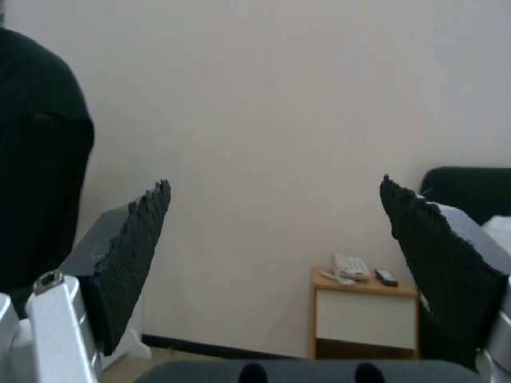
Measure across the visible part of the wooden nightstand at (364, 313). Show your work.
Actual span ≈ 39.9 cm
Edge pixels: (311, 313), (418, 313)
Apparent span = 418 - 311 = 107 px
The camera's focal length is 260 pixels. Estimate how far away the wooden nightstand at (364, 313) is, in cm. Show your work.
Distance from the camera = focal length × actual span / apparent span = 260 × 39.9 / 107 = 97.0 cm
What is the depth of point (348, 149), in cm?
137.1
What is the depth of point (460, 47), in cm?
127.9
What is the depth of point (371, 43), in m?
1.351
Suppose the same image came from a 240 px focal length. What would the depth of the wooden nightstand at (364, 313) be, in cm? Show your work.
Distance from the camera = focal length × actual span / apparent span = 240 × 39.9 / 107 = 89.5 cm
